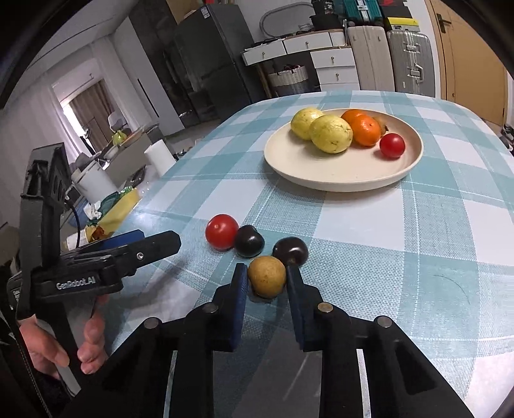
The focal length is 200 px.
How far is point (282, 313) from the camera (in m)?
0.130
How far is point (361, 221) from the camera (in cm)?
16.0
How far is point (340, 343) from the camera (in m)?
0.054
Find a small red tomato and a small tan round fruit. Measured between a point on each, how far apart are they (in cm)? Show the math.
Small red tomato: at (222, 228), depth ≈ 16.8 cm
Small tan round fruit: at (266, 272), depth ≈ 11.9 cm
Difference across the image ≈ 4.6 cm
Depth difference = 16.8 − 11.9 = 4.9 cm
Total distance = √(difference across the image² + depth difference²) = √(4.6² + 4.9²) = 6.7 cm
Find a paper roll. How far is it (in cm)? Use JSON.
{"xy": [157, 154], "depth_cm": 54.7}
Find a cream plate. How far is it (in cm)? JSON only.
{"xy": [359, 168], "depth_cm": 20.1}
